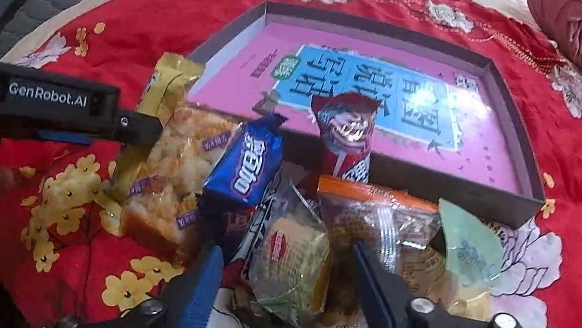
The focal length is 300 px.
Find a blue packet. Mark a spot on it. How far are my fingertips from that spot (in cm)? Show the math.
Where the fingertips would meet: pixel (290, 253), depth: about 12.9 cm
Blue packet: pixel (236, 183), depth: about 13.0 cm
Ahead = object depth - fingertip depth = 13.0 - 12.9 = 0.1 cm
Right of the fingertips: about -2.4 cm
Down from the fingertips: about -3.1 cm
Straight-line distance = sqrt(ahead^2 + right^2 + down^2) = sqrt(0.1^2 + (-2.4)^2 + (-3.1)^2) = 3.9 cm
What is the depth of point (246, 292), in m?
0.14
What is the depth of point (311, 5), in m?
0.39
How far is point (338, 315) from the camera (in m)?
0.12
